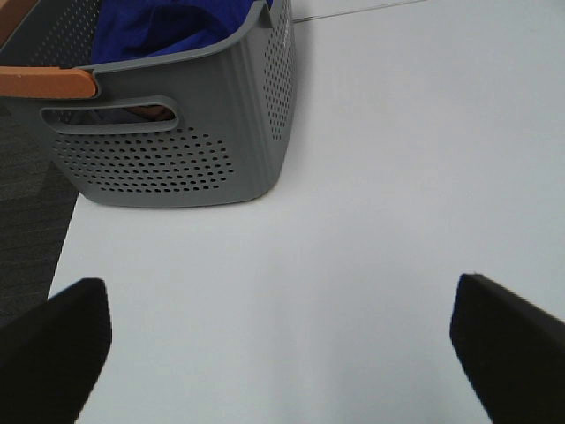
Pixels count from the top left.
[request] Quick one: lateral offset from the jaws to the grey perforated basket @ 177,159?
[reply] left: 3.6 in
[request] How much space is there between your fingertips and the orange strip @ 44,84?
[reply] approx. 11.9 in
[request] How much reach is still needed along the approach axis to get level with the grey perforated basket @ 177,159?
[reply] approx. 11.4 in
